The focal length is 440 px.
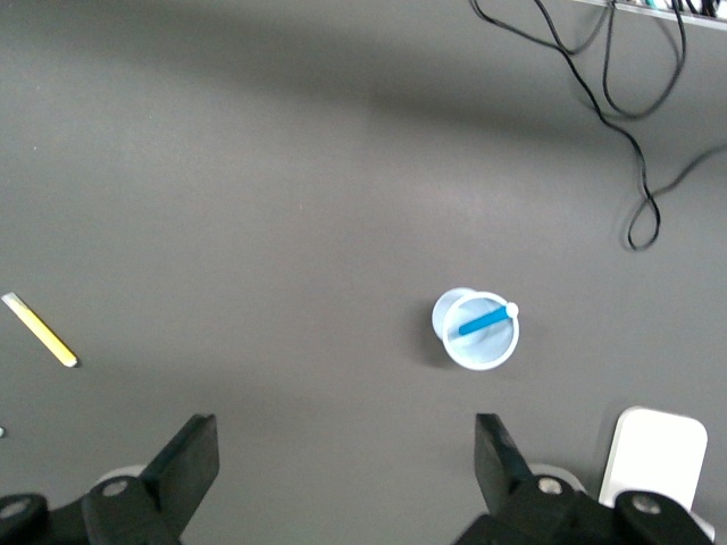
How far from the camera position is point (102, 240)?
23.82 inches

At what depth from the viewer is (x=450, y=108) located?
59.3cm

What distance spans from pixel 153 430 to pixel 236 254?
0.912 feet

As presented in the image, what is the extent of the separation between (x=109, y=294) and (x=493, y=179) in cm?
55.4

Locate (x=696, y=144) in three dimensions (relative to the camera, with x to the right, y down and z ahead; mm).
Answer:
(449, -176, 592)

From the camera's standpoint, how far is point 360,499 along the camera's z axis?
0.622 m

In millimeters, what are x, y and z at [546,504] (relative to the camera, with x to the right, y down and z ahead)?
(41, 52, 98)

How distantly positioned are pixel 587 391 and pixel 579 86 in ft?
1.374

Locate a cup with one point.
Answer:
[454, 342]

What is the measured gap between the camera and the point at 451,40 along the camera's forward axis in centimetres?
58.8

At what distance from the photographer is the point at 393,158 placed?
1.958 feet

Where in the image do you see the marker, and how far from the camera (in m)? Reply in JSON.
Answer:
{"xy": [483, 321], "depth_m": 0.526}

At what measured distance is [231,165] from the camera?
59.9cm

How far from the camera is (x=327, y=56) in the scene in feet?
1.935

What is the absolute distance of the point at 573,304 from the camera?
60.6 cm

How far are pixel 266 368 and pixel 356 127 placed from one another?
35.4 cm
